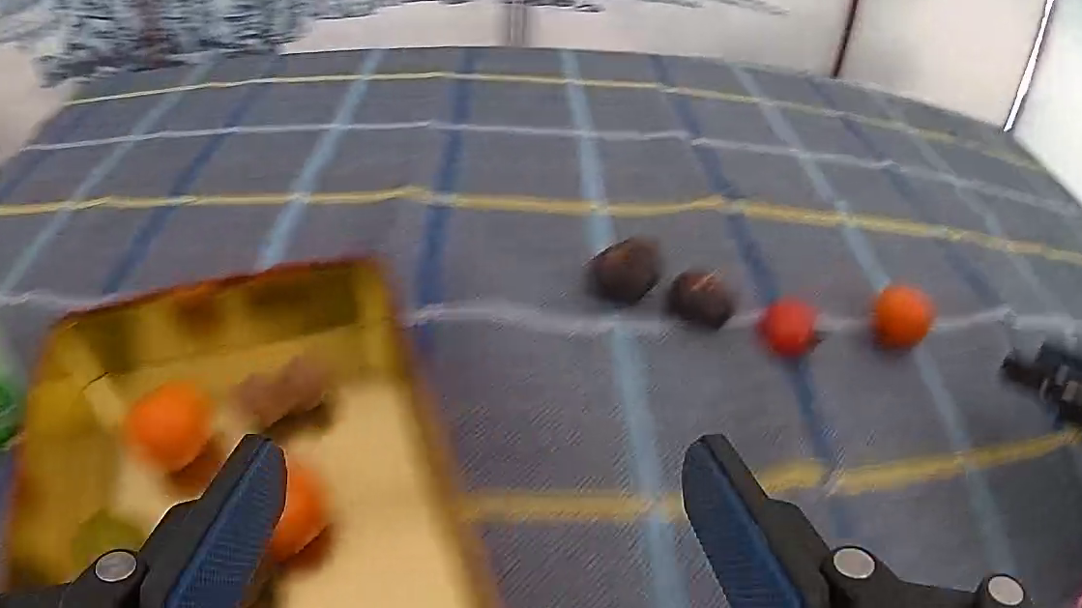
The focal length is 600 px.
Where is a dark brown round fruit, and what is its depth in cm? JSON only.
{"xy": [626, 269], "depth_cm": 31.5}
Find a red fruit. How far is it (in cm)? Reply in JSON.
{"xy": [787, 326], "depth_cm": 28.8}
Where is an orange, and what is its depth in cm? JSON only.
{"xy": [169, 426], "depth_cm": 21.9}
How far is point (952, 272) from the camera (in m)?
0.36
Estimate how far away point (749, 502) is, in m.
0.09
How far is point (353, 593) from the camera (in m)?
0.20
